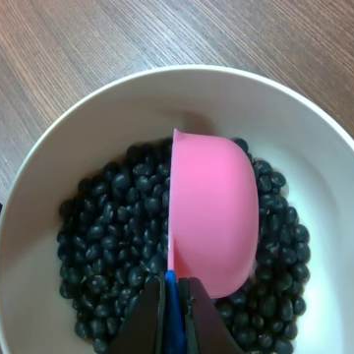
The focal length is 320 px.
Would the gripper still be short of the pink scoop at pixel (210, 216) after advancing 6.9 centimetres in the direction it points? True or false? False
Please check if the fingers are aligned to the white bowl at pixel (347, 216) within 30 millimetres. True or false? False
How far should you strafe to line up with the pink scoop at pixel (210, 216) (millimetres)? Right 13 millimetres
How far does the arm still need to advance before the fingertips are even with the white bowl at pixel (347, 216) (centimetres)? 4.8 centimetres
